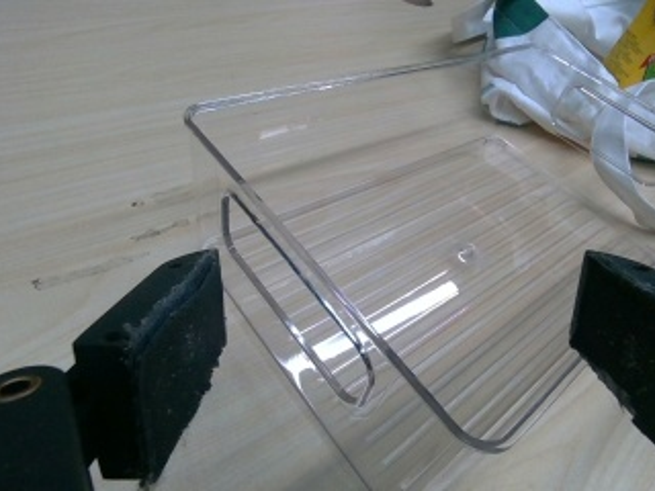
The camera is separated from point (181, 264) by 4 inches.
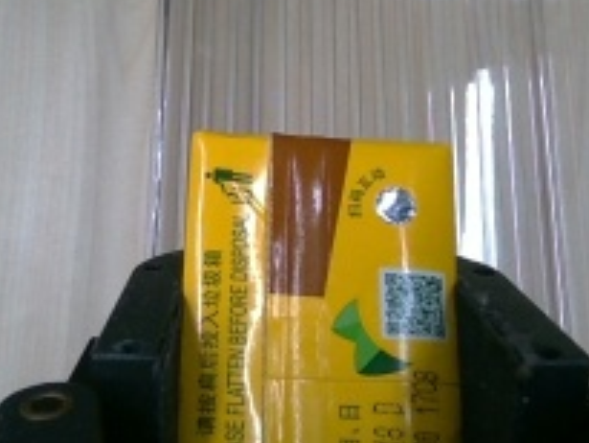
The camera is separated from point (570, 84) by 11 inches.
